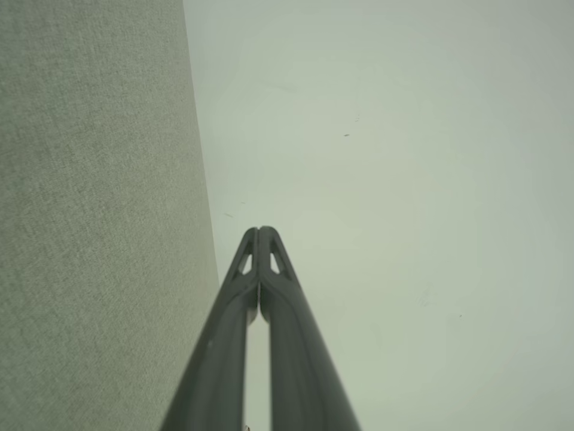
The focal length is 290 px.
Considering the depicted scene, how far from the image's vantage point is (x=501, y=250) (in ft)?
1.995

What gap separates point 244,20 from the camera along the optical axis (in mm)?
478

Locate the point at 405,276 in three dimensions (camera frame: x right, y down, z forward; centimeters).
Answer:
(24.9, 12.9, 63.1)

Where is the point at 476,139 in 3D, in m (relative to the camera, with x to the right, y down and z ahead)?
(0.338, -0.135, 0.550)

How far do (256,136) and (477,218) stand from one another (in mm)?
454

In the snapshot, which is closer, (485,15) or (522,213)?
(485,15)

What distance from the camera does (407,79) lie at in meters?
0.523

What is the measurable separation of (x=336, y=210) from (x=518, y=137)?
0.336 meters

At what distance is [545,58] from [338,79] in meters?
0.324

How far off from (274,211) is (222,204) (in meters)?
0.111

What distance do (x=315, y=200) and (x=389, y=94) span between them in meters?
0.228

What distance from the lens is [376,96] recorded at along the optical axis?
1.753ft

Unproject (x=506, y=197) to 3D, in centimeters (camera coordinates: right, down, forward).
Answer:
(40.9, -3.4, 57.3)

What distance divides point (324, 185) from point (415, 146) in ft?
0.578

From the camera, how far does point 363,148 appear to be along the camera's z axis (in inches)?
22.28

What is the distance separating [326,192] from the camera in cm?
58.8

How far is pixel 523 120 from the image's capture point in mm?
530

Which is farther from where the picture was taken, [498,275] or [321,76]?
[498,275]

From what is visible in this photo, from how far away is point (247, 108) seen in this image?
53.6 centimetres

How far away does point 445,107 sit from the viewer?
1.753 feet
